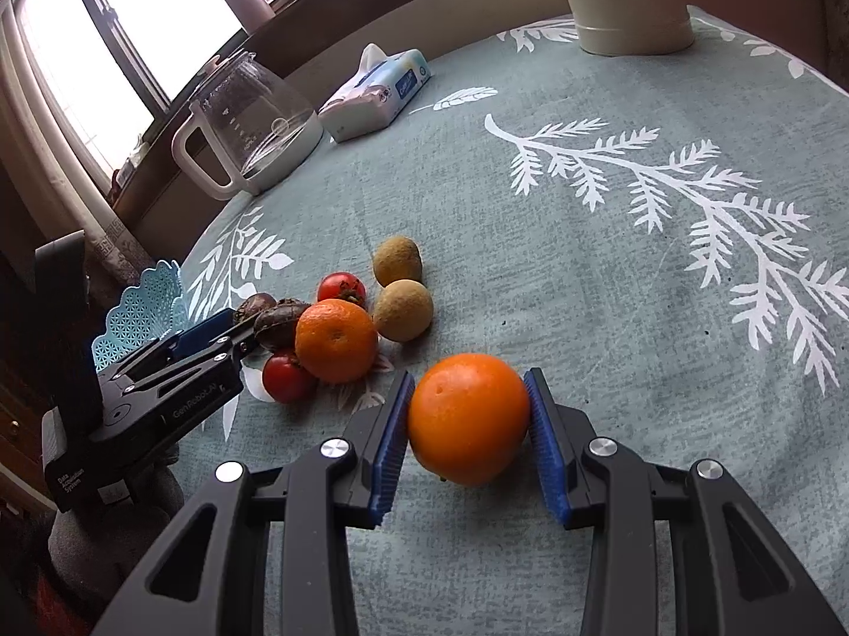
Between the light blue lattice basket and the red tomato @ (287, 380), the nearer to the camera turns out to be the red tomato.
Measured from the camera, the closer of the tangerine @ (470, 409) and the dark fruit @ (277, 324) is the tangerine.
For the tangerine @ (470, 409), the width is 3.4 centimetres.
